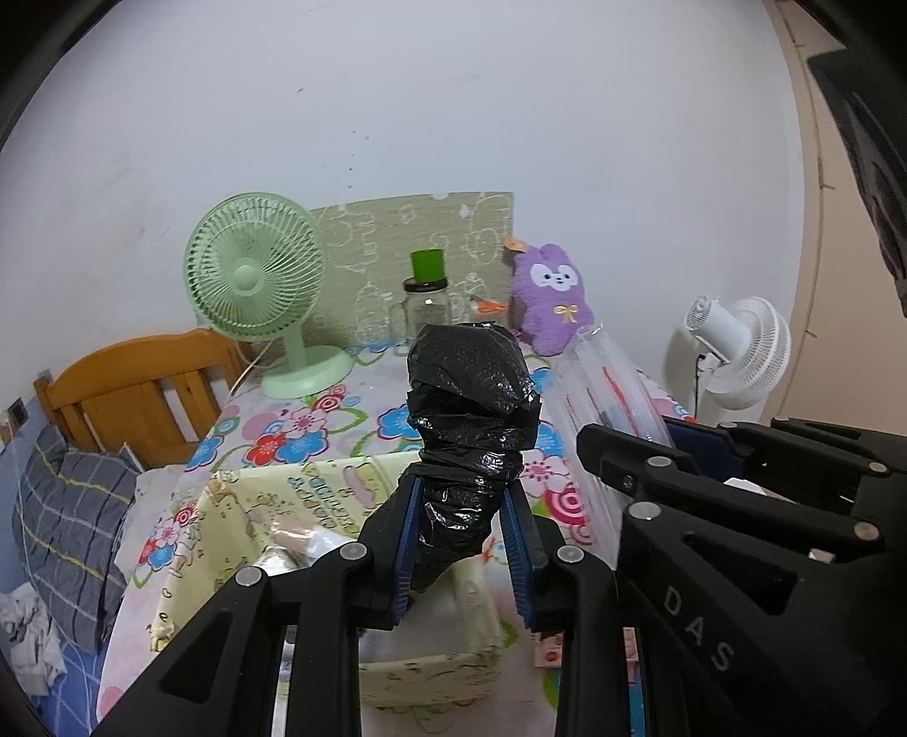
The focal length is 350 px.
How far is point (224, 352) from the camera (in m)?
0.596
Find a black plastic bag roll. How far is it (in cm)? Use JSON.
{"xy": [474, 402], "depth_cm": 11.3}
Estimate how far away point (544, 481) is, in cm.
34.0
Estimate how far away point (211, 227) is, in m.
0.332
